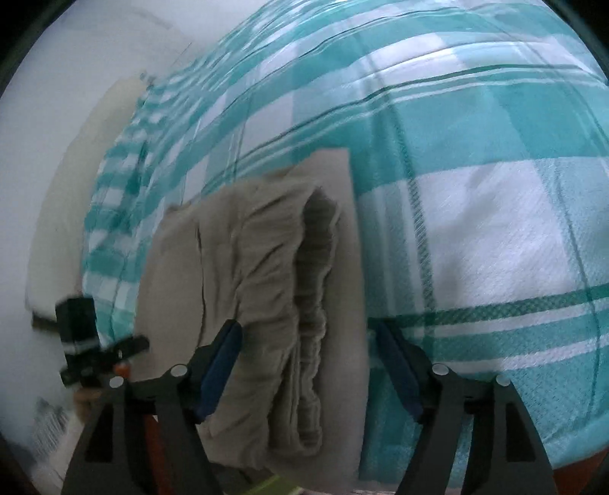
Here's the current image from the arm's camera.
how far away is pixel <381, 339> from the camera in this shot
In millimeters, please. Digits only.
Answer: 99
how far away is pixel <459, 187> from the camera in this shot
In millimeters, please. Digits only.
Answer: 100
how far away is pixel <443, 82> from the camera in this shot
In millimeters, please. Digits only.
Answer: 122
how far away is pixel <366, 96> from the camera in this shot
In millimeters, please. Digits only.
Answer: 167
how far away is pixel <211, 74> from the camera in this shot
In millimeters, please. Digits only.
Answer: 542
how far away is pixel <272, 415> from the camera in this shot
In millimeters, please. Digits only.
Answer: 101
